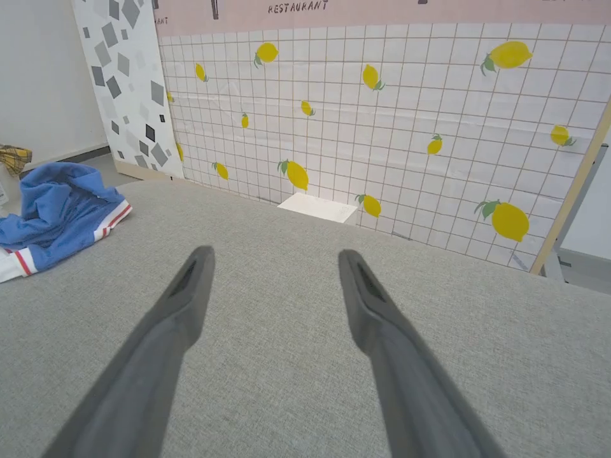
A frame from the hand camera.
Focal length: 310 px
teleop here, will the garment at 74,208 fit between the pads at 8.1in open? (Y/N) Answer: Y
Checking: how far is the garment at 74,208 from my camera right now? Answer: around 16.7in
